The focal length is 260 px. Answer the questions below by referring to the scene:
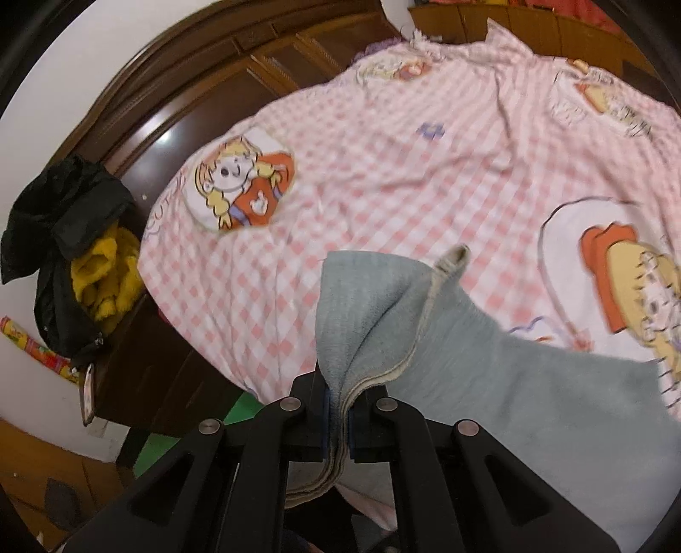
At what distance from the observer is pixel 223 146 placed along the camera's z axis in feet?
1.554

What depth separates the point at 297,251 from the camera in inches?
14.09

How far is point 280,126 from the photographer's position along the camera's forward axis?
527 millimetres

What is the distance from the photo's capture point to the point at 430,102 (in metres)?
0.450

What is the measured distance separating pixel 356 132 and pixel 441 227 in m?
0.286

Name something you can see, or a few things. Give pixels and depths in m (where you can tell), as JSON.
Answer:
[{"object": "grey-blue pants", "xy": [531, 403], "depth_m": 0.170}, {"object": "dark wooden headboard", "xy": [204, 85], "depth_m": 0.579}, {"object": "pink-and-white checked bedsheet", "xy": [383, 191], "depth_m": 0.384}, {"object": "yellow fleece", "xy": [106, 272]}]

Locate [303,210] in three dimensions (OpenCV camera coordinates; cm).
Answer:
(-6.2, -12.4, 41.2)

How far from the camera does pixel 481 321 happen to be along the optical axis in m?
0.220

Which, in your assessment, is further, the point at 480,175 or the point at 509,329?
the point at 480,175

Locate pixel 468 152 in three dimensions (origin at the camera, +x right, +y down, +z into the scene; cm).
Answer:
(20.1, -21.2, 34.2)

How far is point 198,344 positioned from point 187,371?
1.174 ft

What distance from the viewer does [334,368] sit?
98 millimetres

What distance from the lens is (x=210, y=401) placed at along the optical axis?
0.737 metres

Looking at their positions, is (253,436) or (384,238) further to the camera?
(384,238)

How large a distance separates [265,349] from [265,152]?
406 mm

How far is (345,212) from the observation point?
0.388 meters

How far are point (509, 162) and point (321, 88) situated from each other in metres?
0.583

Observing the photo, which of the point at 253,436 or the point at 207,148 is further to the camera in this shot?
the point at 207,148
